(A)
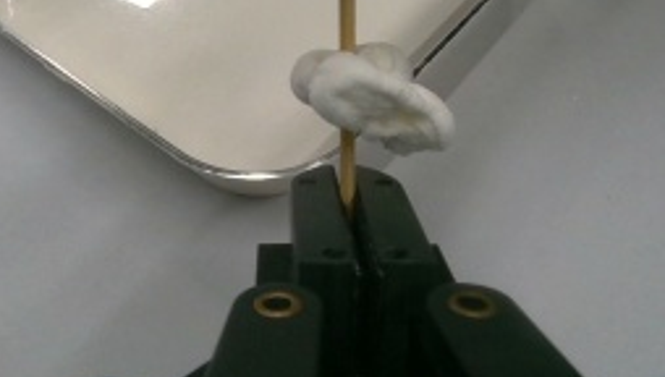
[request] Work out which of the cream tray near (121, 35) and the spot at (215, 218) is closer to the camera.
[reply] the spot at (215, 218)
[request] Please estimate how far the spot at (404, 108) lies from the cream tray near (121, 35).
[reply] ~0.123 m
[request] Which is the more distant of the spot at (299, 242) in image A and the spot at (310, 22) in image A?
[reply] the spot at (310, 22) in image A
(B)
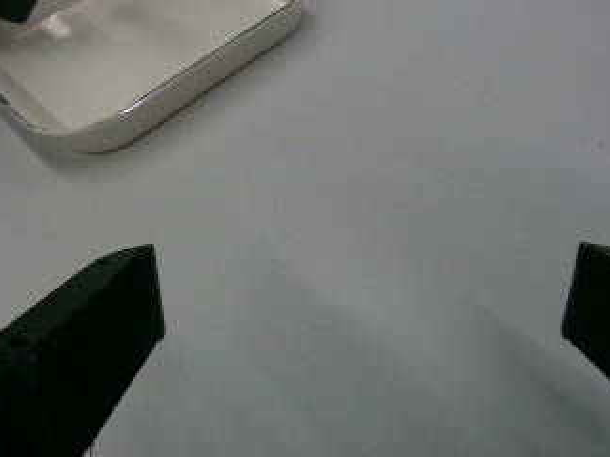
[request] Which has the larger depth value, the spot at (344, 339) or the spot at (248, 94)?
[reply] the spot at (248, 94)
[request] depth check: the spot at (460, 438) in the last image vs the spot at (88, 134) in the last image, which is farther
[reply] the spot at (88, 134) in the last image
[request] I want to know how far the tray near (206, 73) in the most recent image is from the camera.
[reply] ~0.181 m
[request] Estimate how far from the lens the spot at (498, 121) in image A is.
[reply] ~0.169 m
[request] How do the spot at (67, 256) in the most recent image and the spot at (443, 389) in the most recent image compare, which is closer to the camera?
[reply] the spot at (443, 389) in the most recent image
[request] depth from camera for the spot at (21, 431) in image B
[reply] ~0.058 m
